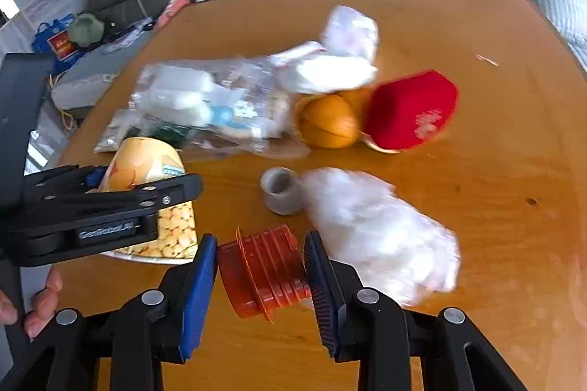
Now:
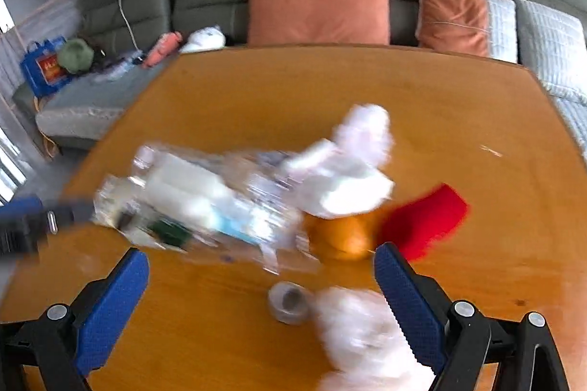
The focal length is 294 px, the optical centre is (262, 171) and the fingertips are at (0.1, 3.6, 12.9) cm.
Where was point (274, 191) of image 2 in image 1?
[260, 80]
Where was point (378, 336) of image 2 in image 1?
[368, 208]
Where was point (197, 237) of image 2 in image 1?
[193, 141]
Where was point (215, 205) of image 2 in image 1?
[205, 99]
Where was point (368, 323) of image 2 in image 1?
[355, 195]
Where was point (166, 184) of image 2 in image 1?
[161, 89]
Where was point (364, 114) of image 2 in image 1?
[348, 14]
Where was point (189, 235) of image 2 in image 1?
[185, 138]
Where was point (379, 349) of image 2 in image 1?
[370, 221]
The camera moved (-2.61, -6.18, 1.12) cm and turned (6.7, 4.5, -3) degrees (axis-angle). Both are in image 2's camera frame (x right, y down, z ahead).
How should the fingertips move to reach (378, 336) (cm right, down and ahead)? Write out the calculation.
Same point in image 1: (368, 208)
Lens distortion: too large to triangulate
Estimated depth ≈ 15.3 cm
Right of the camera ≈ 7.3 cm
Down from the camera ≈ 10.4 cm
From the fingertips = (right, down, depth) − fingertips = (7.3, 10.4, 15.3) − (0.1, 3.6, 12.9) = (7.2, 6.8, 2.4) cm
Would closing now pinch that exact spot? no
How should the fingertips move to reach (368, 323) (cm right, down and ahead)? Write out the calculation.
Same point in image 1: (355, 195)
Lens distortion: too large to triangulate
Estimated depth ≈ 16.1 cm
Right of the camera ≈ 6.8 cm
Down from the camera ≈ 9.7 cm
From the fingertips = (right, down, depth) − fingertips = (6.8, 9.7, 16.1) − (0.1, 3.6, 12.9) = (6.7, 6.1, 3.2) cm
Would closing now pinch that exact spot? no
